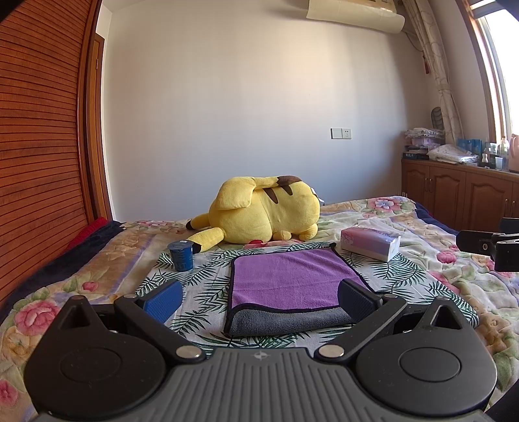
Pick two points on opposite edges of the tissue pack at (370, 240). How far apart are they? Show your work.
True span ≈ 7.7 cm
Endpoints: (368, 257), (372, 228)
Span in pixels = √((372 - 368)² + (257 - 228)²) = 29 px
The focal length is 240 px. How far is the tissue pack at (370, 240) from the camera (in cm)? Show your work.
Depth = focal length × true span / span in pixels = 240 × 7.7 / 29 = 63.7 cm
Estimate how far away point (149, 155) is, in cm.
171.6
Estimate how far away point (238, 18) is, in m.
1.431
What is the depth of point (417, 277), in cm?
47.1
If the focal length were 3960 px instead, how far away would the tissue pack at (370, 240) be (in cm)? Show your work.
Depth = focal length × true span / span in pixels = 3960 × 7.7 / 29 = 1051.4 cm
